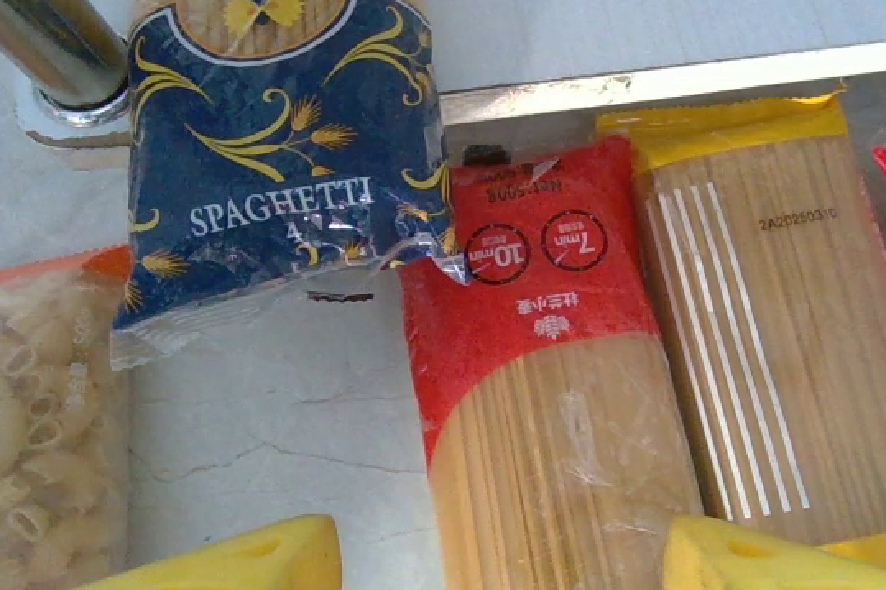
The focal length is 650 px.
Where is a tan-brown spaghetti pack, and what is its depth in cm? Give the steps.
Location: (268, 127)
Endpoints: (132, 139), (441, 139)
Size in the image = 441 - 132 = 309 px
Real size ≈ 7.2 cm
Depth = focal length · real size / size in the image = 650 · 7.2 / 309 = 15.1 cm
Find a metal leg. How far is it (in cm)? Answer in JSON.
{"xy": [46, 28], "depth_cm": 14.8}
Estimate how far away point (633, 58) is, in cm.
18.7
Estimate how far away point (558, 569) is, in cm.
18.0
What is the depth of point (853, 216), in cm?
21.7
